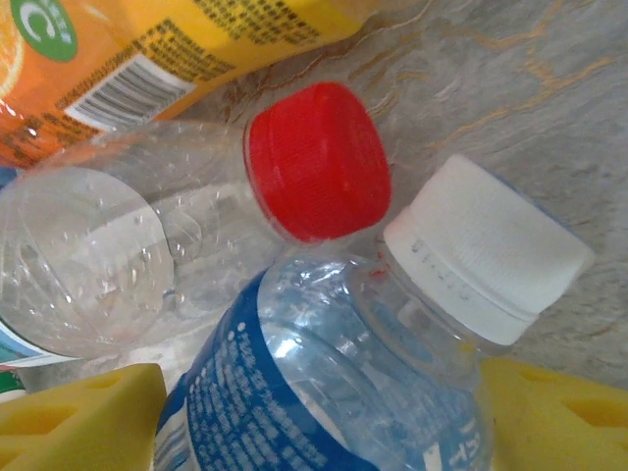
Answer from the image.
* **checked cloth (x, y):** can't see any checked cloth
* **the white cap at <487, 244> vert. offset from the gripper axis, wrist cam (inches; count down as positive):** -1.8
* **the blue label at <250, 387> distance from viewpoint (inches):** 2.4
